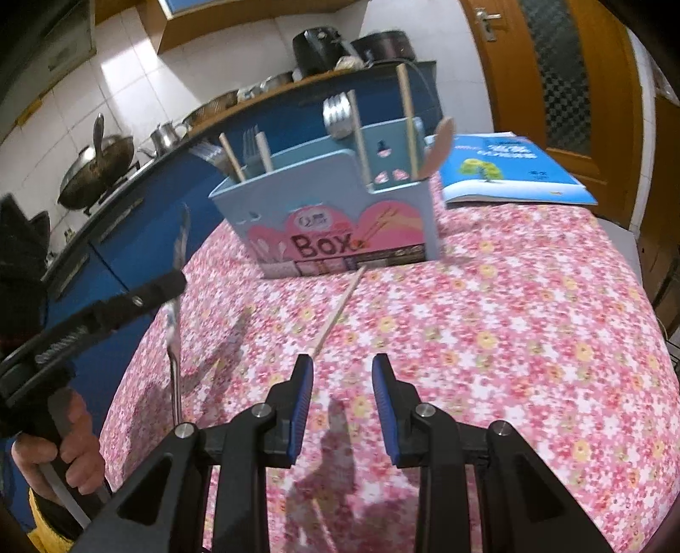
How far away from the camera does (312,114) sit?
675mm

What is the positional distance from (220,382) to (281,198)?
159 millimetres

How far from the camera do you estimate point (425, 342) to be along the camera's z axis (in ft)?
0.530

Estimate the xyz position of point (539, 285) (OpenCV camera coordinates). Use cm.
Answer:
(14.6, -0.8, 15.2)

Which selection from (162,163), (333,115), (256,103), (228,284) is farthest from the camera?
(256,103)

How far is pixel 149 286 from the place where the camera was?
130 mm

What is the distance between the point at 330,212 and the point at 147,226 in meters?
0.552

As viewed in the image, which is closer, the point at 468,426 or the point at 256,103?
the point at 468,426

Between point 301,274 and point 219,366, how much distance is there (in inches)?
4.77

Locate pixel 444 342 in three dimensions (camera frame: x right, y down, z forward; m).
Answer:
(0.066, 0.030, 0.156)

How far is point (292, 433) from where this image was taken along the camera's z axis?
0.073m

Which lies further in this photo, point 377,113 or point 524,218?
point 377,113

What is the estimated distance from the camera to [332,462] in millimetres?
128

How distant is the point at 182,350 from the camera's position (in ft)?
0.794

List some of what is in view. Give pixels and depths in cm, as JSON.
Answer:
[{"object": "blue book", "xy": [509, 170], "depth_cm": 26.0}, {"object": "box", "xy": [340, 200], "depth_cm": 18.3}]

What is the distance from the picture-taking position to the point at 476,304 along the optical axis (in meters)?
0.165

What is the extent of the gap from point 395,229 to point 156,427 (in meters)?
0.283

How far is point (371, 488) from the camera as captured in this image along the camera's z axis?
0.111 metres
